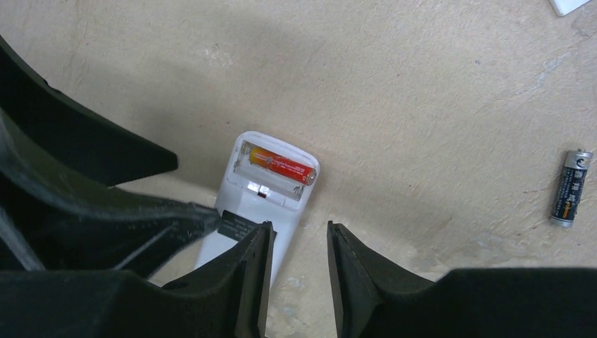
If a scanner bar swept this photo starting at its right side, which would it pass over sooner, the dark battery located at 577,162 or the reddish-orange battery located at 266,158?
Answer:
the dark battery
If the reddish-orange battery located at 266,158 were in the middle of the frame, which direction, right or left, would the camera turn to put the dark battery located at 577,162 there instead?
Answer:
right
